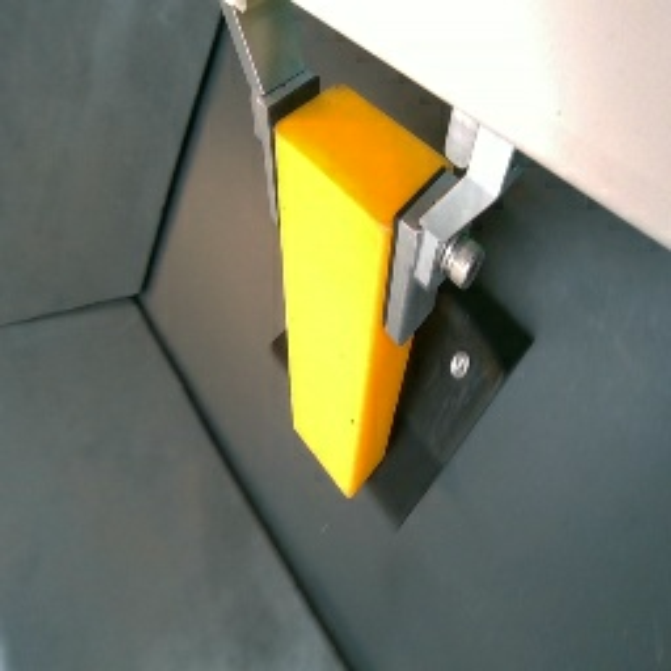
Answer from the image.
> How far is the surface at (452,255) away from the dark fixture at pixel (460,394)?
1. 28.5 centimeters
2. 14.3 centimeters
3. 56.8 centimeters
2
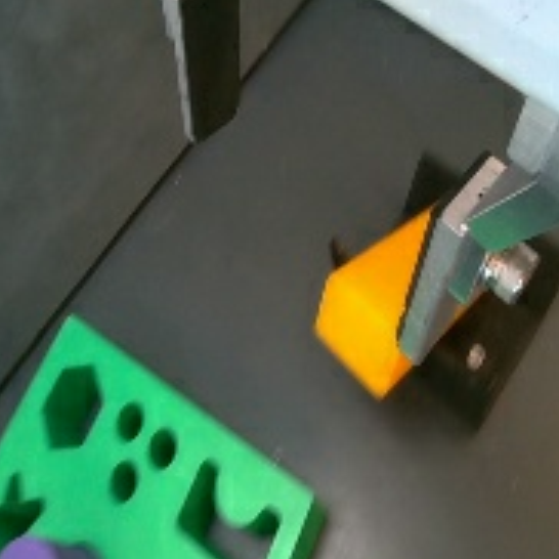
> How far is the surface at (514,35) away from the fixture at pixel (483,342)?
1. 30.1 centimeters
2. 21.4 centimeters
1
